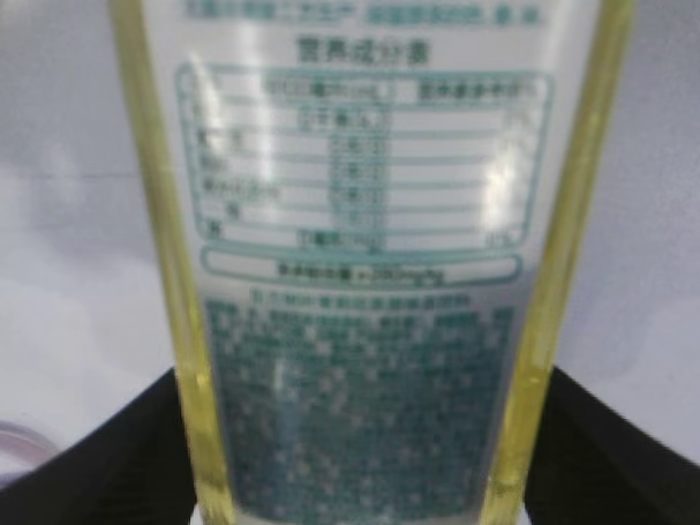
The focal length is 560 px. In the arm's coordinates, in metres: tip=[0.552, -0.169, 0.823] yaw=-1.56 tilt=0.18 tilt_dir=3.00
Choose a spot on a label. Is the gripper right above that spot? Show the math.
Label: pixel (368, 149)
Where the gripper would land: (356, 374)
Gap right in the image ≈ 0.002 m
Gap up in the image ≈ 0.066 m
Image right, in the arm's axes = (cos(yaw), sin(yaw)) = (cos(-1.56), sin(-1.56)) = (0.011, -1.000)
Image up, in the arm's axes = (-sin(yaw), cos(yaw)) = (1.000, 0.011)
Move = gap right × image right + gap up × image up = 0.002 × (0.011, -1.000) + 0.066 × (1.000, 0.011) = (0.066, -0.001) m
New position = tip + move = (0.552, -0.169) + (0.066, -0.001) = (0.618, -0.170) m
Distance to move = √(0.066² + (-0.001)²) = 0.066 m
Lined up (within 0.02 m)? 0.066 ≥ 0.02, so no
